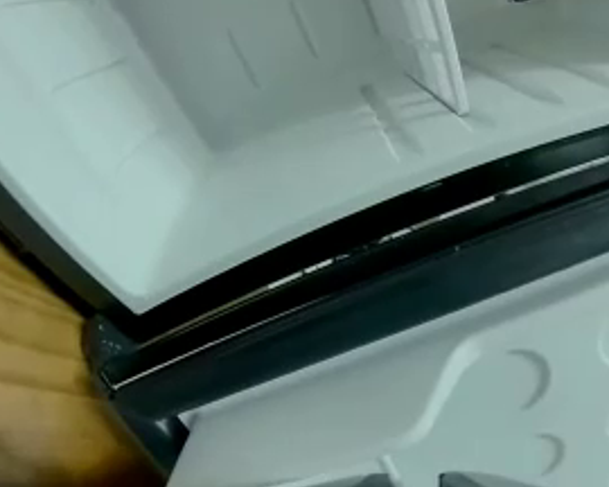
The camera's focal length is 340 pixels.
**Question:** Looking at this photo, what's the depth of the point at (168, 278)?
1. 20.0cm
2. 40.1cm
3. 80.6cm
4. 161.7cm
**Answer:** 1. 20.0cm

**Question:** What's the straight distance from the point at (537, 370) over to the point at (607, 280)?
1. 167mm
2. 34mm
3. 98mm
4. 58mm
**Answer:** 4. 58mm

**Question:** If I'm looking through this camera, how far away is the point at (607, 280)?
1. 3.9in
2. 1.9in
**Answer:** 1. 3.9in

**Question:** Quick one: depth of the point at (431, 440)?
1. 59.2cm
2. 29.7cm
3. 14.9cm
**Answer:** 3. 14.9cm

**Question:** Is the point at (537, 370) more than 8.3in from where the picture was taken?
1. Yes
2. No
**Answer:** 2. No

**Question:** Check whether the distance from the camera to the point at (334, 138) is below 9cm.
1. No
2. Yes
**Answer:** 1. No

